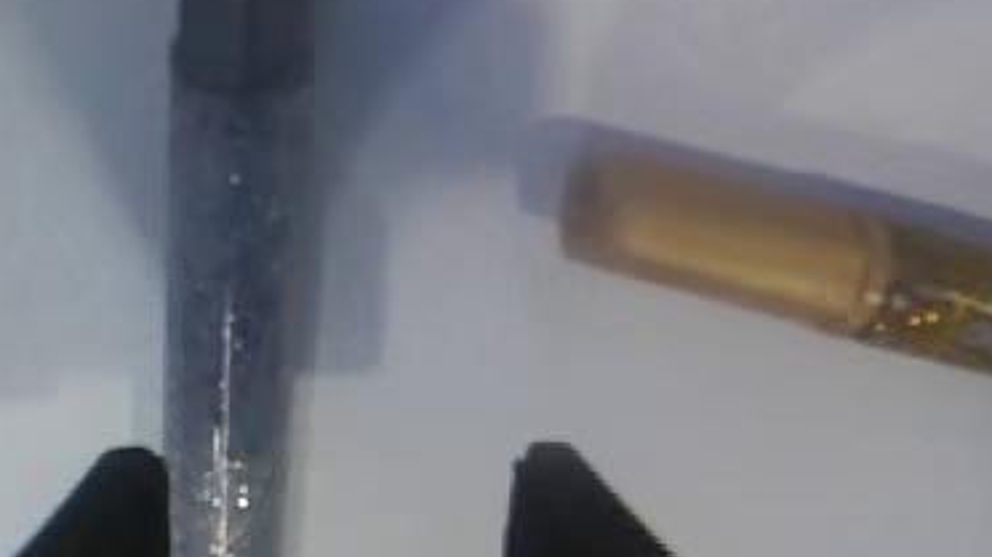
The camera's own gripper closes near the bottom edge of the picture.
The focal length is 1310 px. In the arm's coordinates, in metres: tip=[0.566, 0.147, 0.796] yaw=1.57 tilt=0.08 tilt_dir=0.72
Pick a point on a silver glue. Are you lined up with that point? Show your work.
Silver glue: at (230, 401)
Going straight down, the gripper lands at: (322, 362)
Offset right in the image: about -0.010 m
Offset up in the image: about 0.000 m
Image right, in the arm's axes = (cos(yaw), sin(yaw)) = (cos(1.57), sin(1.57)) = (0.001, 1.000)
Image up, in the arm's axes = (-sin(yaw), cos(yaw)) = (-1.000, 0.001)
Move = offset right * image right + offset up * image up = -0.010 * (0.001, 1.000) + 0.000 * (-1.000, 0.001) = (0.000, -0.010) m
Target = tip + move = (0.566, 0.147) + (0.000, -0.010) = (0.566, 0.137) m
Distance to move = sqrt(0.000^2 + (-0.010)^2) = 0.010 m
Lined up (within 0.02 m)? 0.010 < 0.02, so yes
